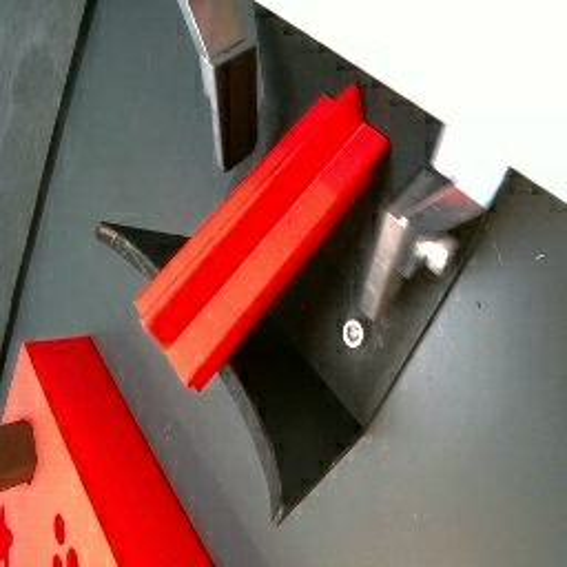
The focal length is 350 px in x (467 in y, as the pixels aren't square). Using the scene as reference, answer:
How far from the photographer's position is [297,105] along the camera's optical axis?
0.17 meters

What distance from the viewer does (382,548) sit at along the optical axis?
0.16 meters

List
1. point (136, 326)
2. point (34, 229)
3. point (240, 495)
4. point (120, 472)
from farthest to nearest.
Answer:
point (34, 229) > point (136, 326) > point (120, 472) > point (240, 495)

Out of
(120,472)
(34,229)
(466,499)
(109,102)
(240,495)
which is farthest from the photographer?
(34,229)

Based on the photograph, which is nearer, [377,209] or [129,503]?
[377,209]

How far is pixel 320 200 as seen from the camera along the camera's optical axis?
128 mm

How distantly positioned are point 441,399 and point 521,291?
44 millimetres

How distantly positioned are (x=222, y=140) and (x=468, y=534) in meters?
0.16

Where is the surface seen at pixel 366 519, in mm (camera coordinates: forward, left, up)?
(163, -42, -83)

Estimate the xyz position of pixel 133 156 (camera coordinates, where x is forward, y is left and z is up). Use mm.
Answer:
(261, 108, 74)

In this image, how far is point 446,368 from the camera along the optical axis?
14.5cm

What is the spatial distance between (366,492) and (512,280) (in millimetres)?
94

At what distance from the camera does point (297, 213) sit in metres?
0.13

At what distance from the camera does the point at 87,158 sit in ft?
0.98

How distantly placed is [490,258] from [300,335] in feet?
0.28

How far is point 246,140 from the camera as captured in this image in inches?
6.60

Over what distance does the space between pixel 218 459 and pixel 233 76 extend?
0.16m

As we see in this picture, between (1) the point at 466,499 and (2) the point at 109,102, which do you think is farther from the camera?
(2) the point at 109,102

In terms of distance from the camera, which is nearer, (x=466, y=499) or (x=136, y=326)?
(x=466, y=499)

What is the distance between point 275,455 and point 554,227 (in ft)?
0.39

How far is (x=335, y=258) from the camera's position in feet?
0.54

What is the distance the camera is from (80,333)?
0.30 m

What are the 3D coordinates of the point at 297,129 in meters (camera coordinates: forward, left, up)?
(0.137, -0.008, 0.047)
